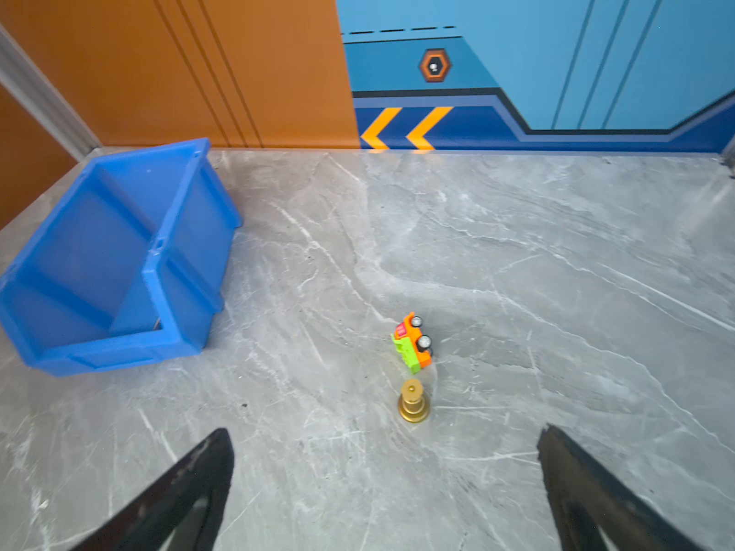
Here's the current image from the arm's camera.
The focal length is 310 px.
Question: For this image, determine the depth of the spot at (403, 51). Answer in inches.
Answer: Maybe 17.2 inches.

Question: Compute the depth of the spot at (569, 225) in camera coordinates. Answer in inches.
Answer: The spot at (569, 225) sits about 14.9 inches away.

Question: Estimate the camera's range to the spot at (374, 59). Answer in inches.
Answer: The camera is 17.9 inches from the spot at (374, 59).

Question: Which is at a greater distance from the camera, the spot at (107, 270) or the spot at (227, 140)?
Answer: The spot at (227, 140) is further away.

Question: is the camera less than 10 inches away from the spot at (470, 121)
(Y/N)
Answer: N.

